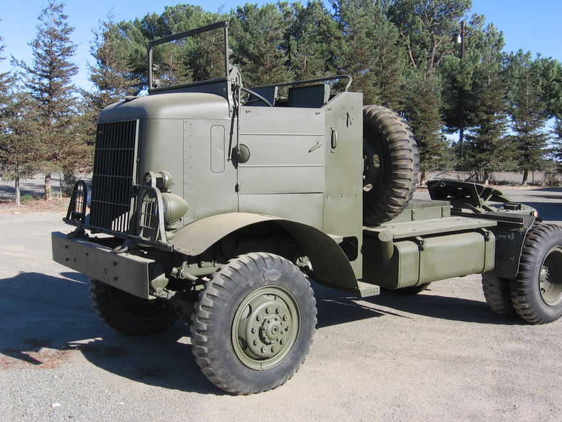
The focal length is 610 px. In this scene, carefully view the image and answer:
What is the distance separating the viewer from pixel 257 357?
4.68 meters

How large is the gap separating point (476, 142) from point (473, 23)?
18.5 meters

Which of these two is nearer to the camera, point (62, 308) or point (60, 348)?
point (60, 348)

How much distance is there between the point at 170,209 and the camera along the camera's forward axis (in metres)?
4.48

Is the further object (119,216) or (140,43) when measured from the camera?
(140,43)

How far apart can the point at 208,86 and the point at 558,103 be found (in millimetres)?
42216

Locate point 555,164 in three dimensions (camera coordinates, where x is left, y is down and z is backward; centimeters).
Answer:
(-1786, -302, -3987)

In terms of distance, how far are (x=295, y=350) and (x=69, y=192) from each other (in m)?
23.4

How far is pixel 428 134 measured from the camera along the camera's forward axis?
3569 centimetres

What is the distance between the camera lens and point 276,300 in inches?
187

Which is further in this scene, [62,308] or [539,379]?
[62,308]

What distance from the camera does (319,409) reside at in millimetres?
4383

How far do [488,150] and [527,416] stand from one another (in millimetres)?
35826

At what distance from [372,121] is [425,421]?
2864mm

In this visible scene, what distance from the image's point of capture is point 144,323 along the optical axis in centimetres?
607

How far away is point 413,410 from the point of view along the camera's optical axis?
4387mm

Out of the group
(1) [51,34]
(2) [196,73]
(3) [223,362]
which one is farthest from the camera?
(2) [196,73]

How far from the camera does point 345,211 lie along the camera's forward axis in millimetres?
5509

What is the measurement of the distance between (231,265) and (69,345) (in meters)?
2.15

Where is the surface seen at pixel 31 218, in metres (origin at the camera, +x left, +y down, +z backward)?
(6.98, 0.20, -17.14)

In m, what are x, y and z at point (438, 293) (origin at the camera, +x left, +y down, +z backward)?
(-2.14, 1.13, -8.36)

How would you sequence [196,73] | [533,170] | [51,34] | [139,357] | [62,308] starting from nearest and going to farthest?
[139,357], [62,308], [51,34], [196,73], [533,170]

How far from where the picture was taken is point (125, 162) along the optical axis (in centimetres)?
494
